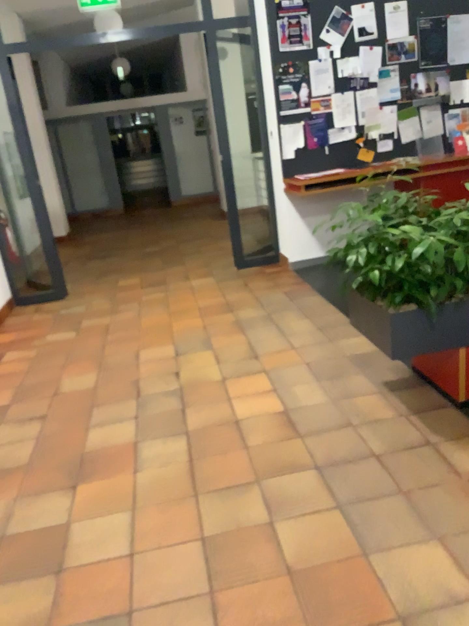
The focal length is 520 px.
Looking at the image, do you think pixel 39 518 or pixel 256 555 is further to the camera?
pixel 39 518

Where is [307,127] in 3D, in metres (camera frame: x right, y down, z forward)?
(0.69, -1.67, 4.88)

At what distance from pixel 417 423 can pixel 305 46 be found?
3.64 meters

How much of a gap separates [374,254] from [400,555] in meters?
1.16

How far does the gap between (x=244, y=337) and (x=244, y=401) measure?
3.01 ft

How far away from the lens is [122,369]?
11.2 ft

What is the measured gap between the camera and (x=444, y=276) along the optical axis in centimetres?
212

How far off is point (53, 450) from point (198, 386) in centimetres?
86

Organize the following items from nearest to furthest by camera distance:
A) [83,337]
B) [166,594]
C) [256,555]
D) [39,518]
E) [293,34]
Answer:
[166,594], [256,555], [39,518], [83,337], [293,34]

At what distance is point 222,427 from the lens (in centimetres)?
256

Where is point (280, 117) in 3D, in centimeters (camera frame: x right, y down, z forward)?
(44, -173, 482)

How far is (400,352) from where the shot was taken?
7.47 ft

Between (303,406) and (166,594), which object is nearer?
(166,594)

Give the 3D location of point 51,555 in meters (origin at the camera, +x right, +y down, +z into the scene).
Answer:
(-0.65, 0.89, 1.87)

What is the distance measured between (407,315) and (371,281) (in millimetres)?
220

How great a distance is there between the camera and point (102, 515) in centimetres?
204

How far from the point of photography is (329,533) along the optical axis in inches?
70.8

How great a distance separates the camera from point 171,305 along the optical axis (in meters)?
4.57

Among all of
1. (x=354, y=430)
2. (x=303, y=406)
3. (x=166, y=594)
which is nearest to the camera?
(x=166, y=594)

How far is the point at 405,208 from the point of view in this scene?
2.54 meters

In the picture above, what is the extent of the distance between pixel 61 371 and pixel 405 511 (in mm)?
2425

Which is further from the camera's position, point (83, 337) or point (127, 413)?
point (83, 337)

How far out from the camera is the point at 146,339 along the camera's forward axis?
386cm
